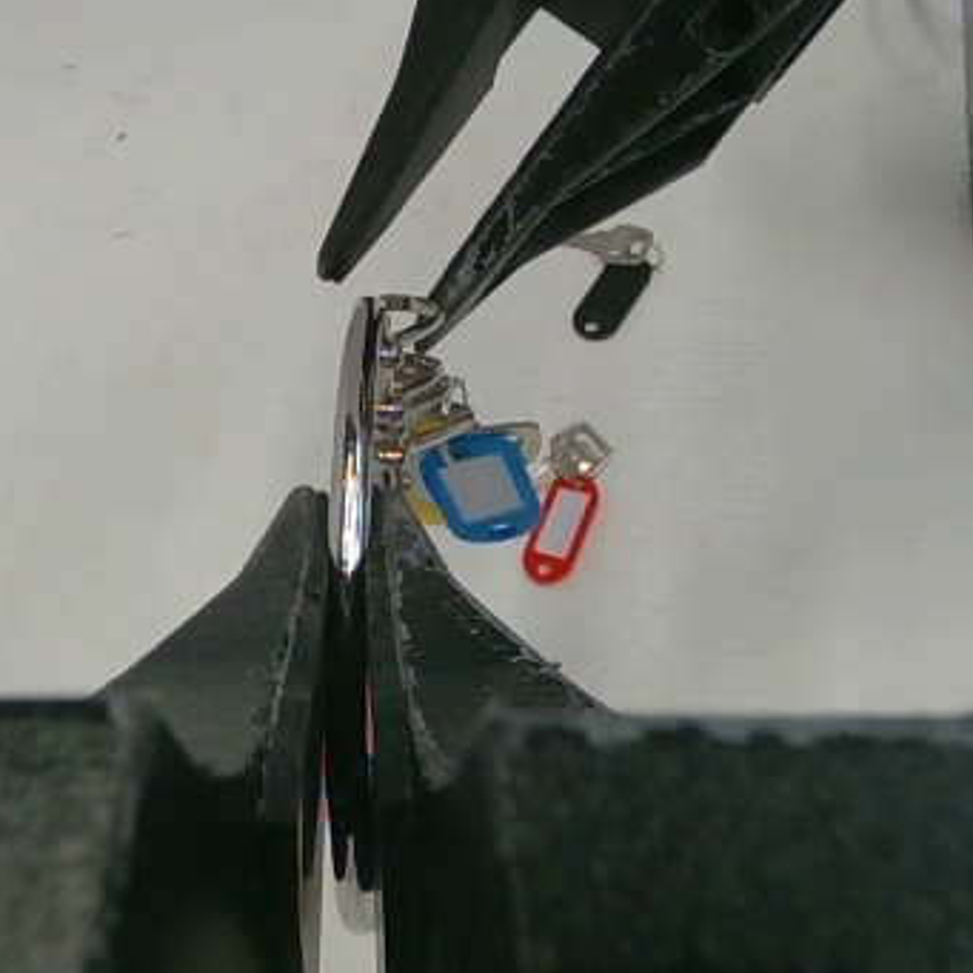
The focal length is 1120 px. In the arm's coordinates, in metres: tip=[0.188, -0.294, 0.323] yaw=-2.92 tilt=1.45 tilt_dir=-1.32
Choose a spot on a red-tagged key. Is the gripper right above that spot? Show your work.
Red-tagged key: at (560, 526)
Where the gripper would land: (587, 876)
Gap right in the picture ≈ 0.003 m
Gap up in the picture ≈ 0.132 m
Picture right, in the arm's axes = (cos(yaw), sin(yaw)) = (cos(-2.92), sin(-2.92)) = (-0.976, -0.220)
Picture up, in the arm's axes = (-sin(yaw), cos(yaw)) = (0.220, -0.976)
Move = gap right × picture right + gap up × picture up = 0.003 × (-0.976, -0.220) + 0.132 × (0.220, -0.976) = (0.026, -0.129) m
Goal = tip + move = (0.188, -0.294) + (0.026, -0.129) = (0.214, -0.423) m
Length of the move = √(0.026² + (-0.129)²) = 0.132 m
Lined up (within 0.02 m)? 0.132 ≥ 0.02, so no
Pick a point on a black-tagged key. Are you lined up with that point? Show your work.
Black-tagged key: at (609, 295)
Where the gripper would land: (587, 876)
Gap right in the picture ≈ 0.035 m
Gap up in the picture ≈ 0.240 m
Picture right, in the arm's axes = (cos(yaw), sin(yaw)) = (cos(-2.92), sin(-2.92)) = (-0.976, -0.220)
Picture up, in the arm's axes = (-sin(yaw), cos(yaw)) = (0.220, -0.976)
Move = gap right × picture right + gap up × picture up = 0.035 × (-0.976, -0.220) + 0.240 × (0.220, -0.976) = (0.019, -0.242) m
Goal = tip + move = (0.188, -0.294) + (0.019, -0.242) = (0.207, -0.536) m
Length of the move = √(0.019² + (-0.242)²) = 0.243 m
Lined up (within 0.02 m)? 0.243 ≥ 0.02, so no
